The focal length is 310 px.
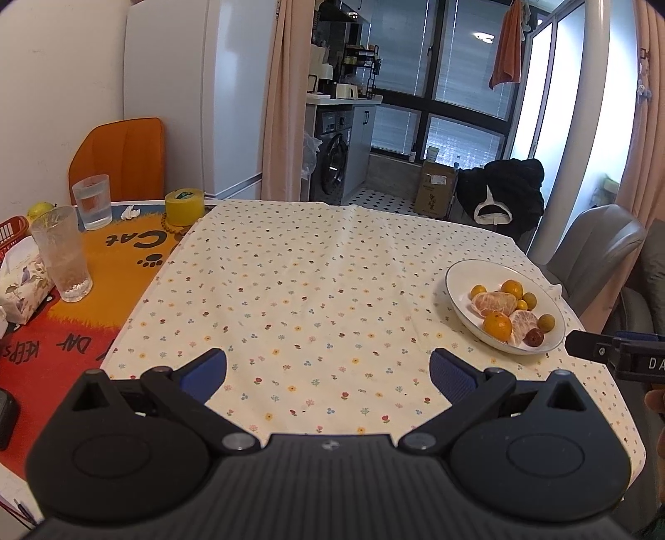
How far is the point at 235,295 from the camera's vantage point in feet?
1.31

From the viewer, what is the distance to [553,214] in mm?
1163

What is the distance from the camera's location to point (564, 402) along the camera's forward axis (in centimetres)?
7.0

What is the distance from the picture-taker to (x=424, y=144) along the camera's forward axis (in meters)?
2.65

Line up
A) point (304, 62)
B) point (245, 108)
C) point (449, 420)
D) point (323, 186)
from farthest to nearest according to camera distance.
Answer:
point (323, 186), point (304, 62), point (245, 108), point (449, 420)

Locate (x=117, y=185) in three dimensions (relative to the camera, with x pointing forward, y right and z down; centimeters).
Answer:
(94.8, -82.3, -36.0)

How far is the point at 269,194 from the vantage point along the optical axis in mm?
1360

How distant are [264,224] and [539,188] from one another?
133.1 cm

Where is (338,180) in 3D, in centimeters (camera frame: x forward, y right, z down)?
(218.4, 6.1, -71.3)

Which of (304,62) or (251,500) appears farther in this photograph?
(304,62)

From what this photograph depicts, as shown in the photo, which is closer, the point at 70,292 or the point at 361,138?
the point at 70,292

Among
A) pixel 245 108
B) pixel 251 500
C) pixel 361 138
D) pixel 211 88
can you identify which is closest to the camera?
pixel 251 500

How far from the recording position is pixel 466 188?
1.27 meters

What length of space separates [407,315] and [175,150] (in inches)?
40.72

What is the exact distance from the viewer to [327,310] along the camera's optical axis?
398 millimetres

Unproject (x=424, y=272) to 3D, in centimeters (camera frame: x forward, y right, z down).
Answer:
(49.9, 15.7, -1.0)

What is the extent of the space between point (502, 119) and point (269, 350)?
9.559 ft

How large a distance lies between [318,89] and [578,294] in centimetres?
202.6

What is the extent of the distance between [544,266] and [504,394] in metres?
1.51

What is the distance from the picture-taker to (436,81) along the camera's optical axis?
90.14 inches

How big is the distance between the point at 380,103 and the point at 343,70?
50.9cm

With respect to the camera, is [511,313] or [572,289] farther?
[572,289]

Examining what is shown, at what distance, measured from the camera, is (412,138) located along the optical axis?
268.7 centimetres
